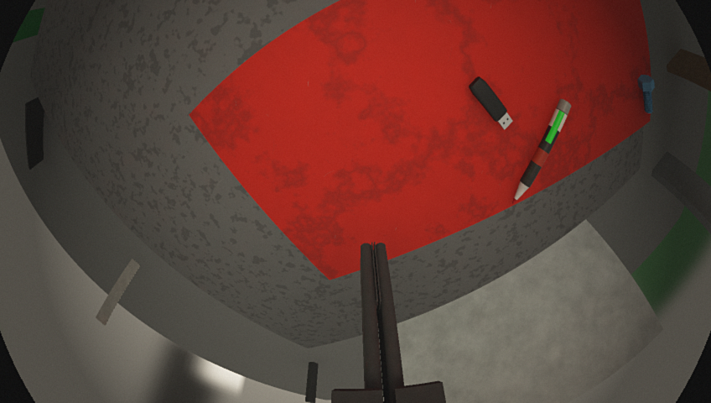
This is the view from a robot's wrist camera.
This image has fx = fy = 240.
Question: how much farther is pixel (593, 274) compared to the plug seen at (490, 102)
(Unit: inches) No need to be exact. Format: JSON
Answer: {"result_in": 8}

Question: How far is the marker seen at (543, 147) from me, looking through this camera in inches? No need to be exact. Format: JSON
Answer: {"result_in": 7}

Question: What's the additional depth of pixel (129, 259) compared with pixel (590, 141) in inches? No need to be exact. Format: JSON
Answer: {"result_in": 46}

